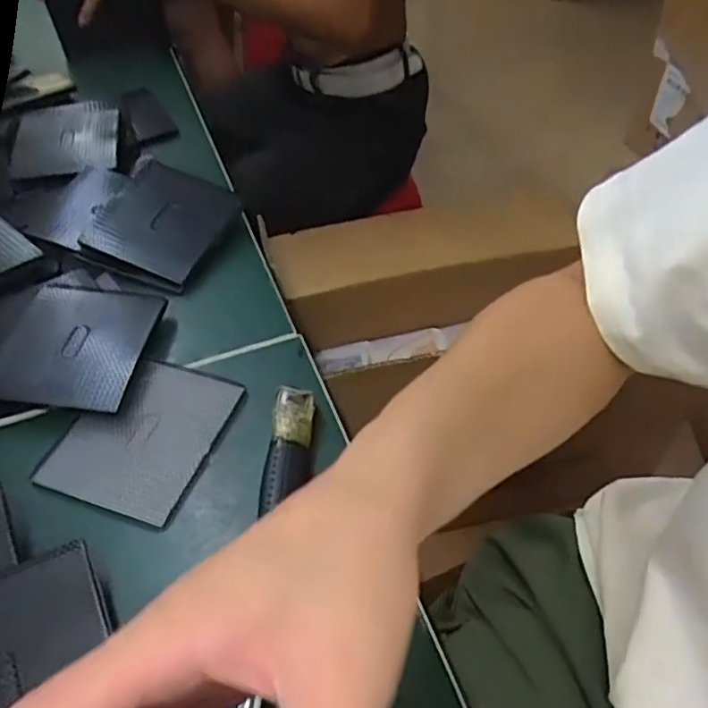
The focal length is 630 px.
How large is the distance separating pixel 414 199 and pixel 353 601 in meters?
1.034

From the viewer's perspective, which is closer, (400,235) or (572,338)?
(572,338)

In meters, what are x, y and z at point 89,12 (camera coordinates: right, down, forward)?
(-0.310, -0.401, 0.740)

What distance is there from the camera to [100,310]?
482 millimetres

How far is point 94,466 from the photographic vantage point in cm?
39.8

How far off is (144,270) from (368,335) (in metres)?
0.532

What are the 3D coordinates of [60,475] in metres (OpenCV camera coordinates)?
(-0.182, 0.075, 0.391)

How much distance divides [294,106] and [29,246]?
0.603 metres

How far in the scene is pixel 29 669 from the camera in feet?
0.984

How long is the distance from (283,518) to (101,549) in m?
0.214

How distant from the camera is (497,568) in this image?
0.512m

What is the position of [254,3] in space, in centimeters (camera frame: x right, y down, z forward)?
(-13.4, -47.2, 84.7)

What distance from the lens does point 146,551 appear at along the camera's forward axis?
360mm

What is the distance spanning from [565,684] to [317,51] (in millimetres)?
828

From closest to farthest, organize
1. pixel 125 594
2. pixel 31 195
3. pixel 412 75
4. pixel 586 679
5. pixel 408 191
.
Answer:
pixel 125 594, pixel 586 679, pixel 31 195, pixel 412 75, pixel 408 191

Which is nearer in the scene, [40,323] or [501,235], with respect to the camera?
[40,323]

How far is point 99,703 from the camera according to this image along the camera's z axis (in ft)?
0.509

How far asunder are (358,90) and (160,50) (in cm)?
32.5

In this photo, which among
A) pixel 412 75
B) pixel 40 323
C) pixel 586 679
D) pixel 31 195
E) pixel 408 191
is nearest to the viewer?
pixel 586 679

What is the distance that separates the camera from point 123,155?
58.8 cm

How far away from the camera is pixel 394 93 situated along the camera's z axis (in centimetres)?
99.7

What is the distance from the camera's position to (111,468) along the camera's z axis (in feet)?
1.300

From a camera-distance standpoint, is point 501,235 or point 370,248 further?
point 501,235
